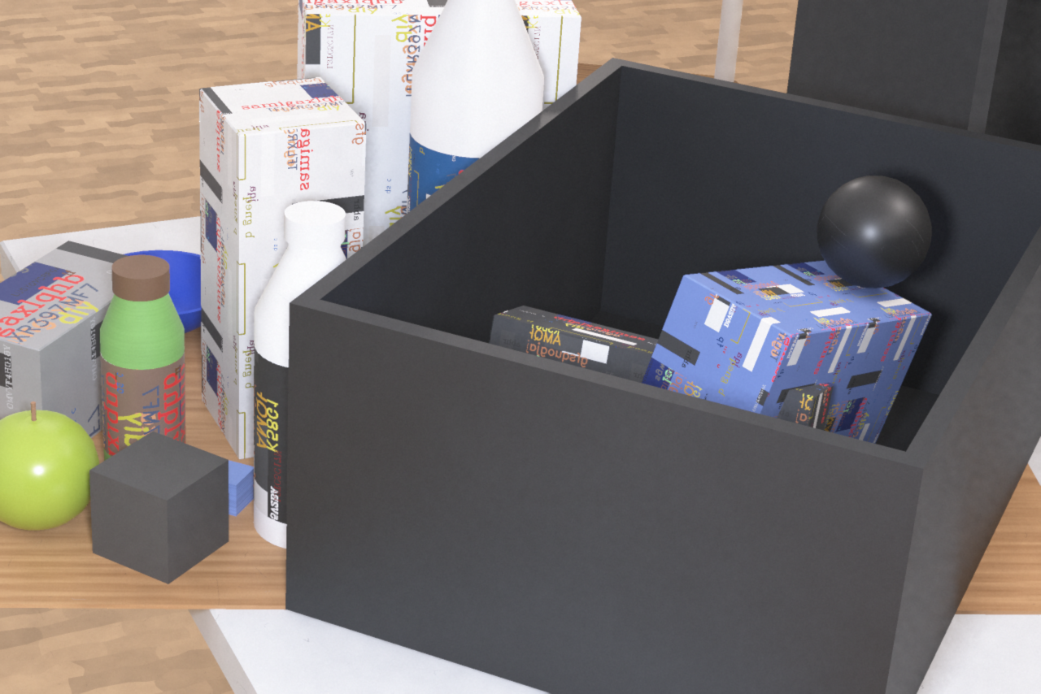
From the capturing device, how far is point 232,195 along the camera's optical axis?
1.12 metres

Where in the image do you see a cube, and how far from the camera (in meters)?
[159,506], 1.054 meters

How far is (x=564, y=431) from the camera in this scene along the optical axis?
94.7 centimetres

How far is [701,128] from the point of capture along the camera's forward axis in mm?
1293

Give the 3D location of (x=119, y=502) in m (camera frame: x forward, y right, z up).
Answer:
(1.068, -0.201, -0.078)

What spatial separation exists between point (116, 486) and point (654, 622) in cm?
28.5

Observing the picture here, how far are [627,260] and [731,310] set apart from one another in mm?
294

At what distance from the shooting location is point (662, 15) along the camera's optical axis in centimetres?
467.4

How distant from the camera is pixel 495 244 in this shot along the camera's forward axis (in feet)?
3.86

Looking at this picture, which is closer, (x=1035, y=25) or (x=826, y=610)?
(x=826, y=610)

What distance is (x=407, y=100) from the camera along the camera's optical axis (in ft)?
4.17

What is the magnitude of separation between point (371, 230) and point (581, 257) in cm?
13.1

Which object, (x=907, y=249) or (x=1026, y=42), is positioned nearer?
(x=907, y=249)

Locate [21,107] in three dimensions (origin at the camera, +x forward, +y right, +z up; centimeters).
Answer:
(395.6, -92.7, 44.5)

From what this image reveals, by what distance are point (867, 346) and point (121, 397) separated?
1.297 feet

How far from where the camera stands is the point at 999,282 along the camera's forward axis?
1.25m

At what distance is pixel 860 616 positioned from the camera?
92.1 centimetres

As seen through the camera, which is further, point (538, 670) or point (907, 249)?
point (907, 249)
